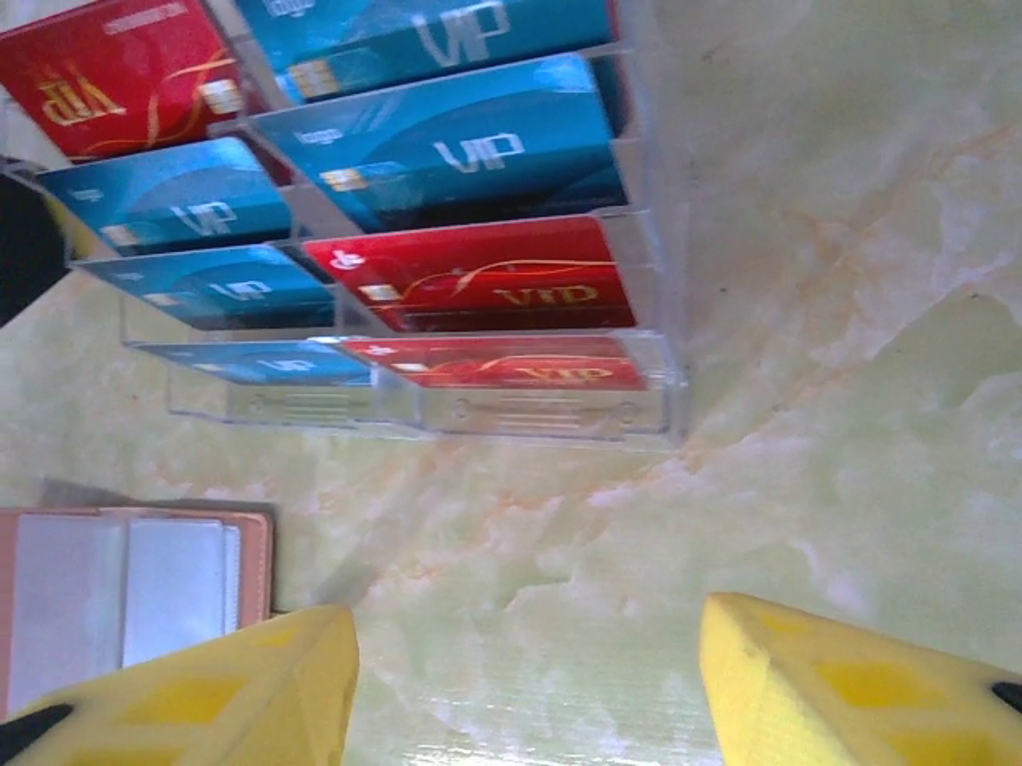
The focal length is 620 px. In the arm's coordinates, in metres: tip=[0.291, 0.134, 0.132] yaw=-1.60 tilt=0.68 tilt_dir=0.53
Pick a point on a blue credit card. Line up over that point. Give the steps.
Blue credit card: at (505, 142)
Where the gripper would land: (671, 537)
Error right in the picture ≈ -0.020 m
Error up in the picture ≈ 0.101 m
Picture right, in the arm's axes = (cos(yaw), sin(yaw)) = (cos(-1.60), sin(-1.60)) = (-0.029, -1.000)
Picture up, in the arm's axes = (-sin(yaw), cos(yaw)) = (1.000, -0.029)
Move = error right × picture right + error up × picture up = -0.020 × (-0.029, -1.000) + 0.101 × (1.000, -0.029) = (0.102, 0.017) m
New position = tip + move = (0.291, 0.134) + (0.102, 0.017) = (0.393, 0.151) m
Length of the move = √(0.102² + 0.017²) = 0.103 m
Lined up before the move (within 0.02 m)? 0.103 ≥ 0.02, so no
